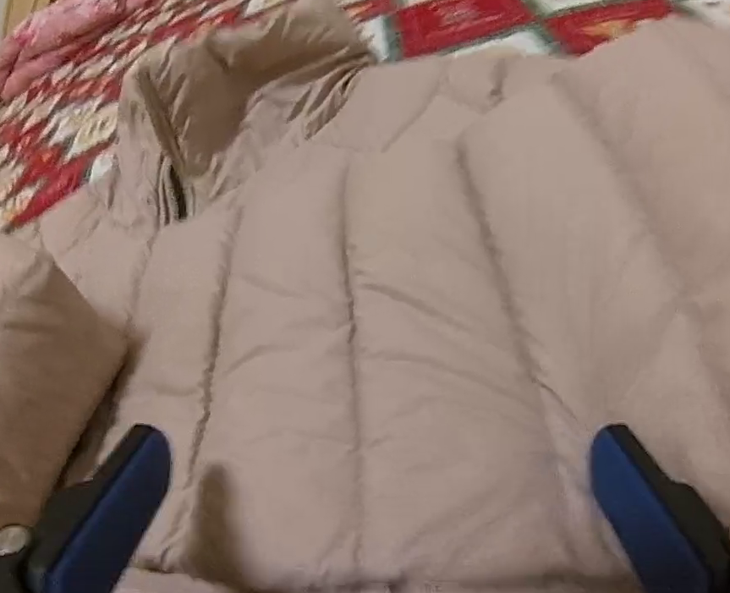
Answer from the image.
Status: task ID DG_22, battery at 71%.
Say the depth of pixel <722, 72>. Measure in metres. Digits only.

0.139

Which is the closer of the two, the beige quilted puffer jacket at <476, 249> or pixel <405, 25>?

beige quilted puffer jacket at <476, 249>

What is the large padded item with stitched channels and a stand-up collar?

It is a puffer jacket.

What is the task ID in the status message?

The task ID is DG_22.

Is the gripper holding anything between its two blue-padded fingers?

No, the fingers are wide apart and nothing appears to be gripped between them.

depth from camera for the spot at <79, 20>
Measure in metres. Digits only.

1.017

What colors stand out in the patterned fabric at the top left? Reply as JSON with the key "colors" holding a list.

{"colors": ["red", "white"]}

